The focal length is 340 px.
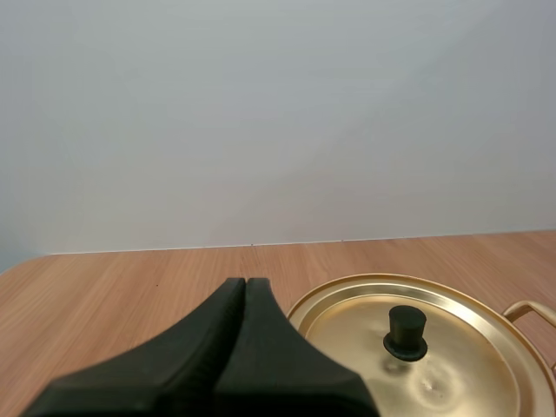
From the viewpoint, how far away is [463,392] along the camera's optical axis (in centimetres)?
19.4

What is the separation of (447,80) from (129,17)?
0.39 metres

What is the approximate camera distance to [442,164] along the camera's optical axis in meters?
0.48

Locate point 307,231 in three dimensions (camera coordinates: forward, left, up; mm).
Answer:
(510, -36, -36)

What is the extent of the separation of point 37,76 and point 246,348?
475mm

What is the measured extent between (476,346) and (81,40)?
49.4 cm

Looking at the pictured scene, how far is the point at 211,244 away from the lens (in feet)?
1.67

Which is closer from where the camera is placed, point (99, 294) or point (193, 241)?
point (99, 294)

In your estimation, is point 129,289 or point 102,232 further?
point 102,232

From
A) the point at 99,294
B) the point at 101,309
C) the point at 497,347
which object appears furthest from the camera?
the point at 99,294

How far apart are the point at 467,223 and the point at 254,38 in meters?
0.41

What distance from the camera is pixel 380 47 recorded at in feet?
1.35

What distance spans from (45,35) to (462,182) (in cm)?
56.8

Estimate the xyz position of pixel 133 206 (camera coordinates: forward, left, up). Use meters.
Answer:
(0.476, 0.213, 0.002)

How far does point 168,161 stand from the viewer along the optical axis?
45.3 cm

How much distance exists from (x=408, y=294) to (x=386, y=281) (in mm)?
21

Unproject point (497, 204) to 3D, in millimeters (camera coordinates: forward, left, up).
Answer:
(510, -324, 5)

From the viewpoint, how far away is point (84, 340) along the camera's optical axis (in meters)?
0.34

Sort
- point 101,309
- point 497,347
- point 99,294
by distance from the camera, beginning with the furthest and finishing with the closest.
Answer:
point 99,294
point 101,309
point 497,347

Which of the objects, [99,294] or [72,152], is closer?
[99,294]

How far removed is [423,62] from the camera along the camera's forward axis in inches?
16.57

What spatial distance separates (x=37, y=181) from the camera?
1.486ft

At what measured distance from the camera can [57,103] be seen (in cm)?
41.4
